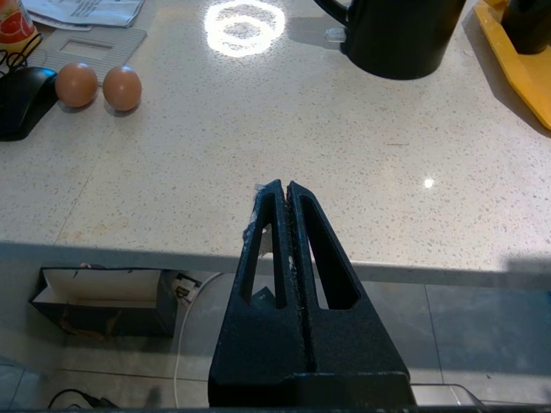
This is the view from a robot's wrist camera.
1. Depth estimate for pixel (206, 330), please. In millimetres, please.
1196
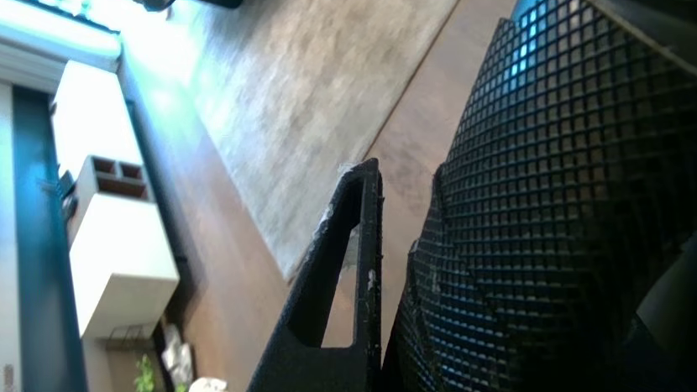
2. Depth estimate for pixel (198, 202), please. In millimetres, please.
2824
